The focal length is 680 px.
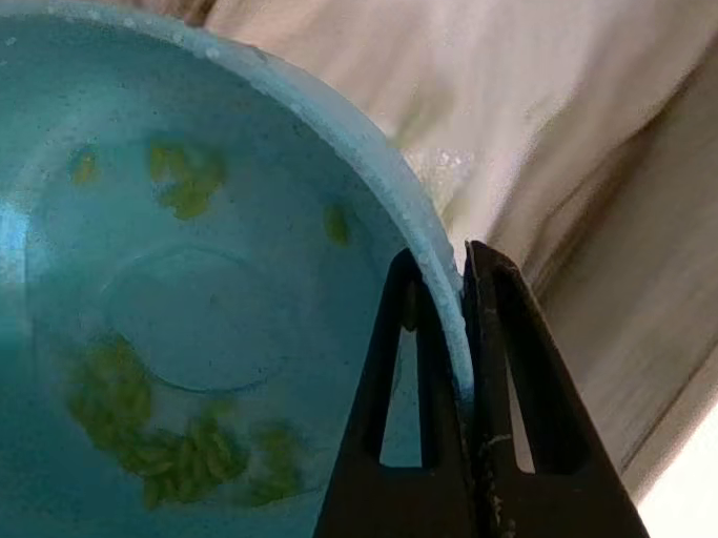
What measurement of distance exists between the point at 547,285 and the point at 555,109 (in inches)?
4.12

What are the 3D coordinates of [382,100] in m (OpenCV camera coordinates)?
(0.014, -0.098, 0.399)

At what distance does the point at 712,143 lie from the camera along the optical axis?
1.214 ft

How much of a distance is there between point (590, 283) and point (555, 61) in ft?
0.437

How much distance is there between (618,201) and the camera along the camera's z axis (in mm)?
396

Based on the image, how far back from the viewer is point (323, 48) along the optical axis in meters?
0.398

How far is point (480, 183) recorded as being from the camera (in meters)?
0.404

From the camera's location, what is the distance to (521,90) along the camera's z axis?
0.401m

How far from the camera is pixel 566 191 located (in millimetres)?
402

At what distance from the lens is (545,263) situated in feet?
1.331

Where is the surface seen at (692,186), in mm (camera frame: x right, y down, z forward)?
(187, -46, 371)

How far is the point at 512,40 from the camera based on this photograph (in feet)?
1.315

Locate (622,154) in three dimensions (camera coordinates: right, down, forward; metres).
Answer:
(0.158, -0.068, 0.399)

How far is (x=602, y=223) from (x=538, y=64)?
10.2 cm

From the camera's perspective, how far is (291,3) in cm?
39.9
